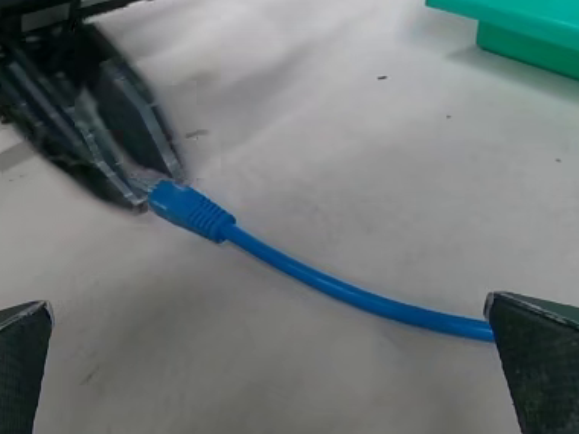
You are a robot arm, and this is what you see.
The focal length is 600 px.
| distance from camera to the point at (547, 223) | 173 mm. |
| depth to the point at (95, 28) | 214 mm. |
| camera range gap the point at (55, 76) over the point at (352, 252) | 35 mm. |
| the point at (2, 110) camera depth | 197 mm. |
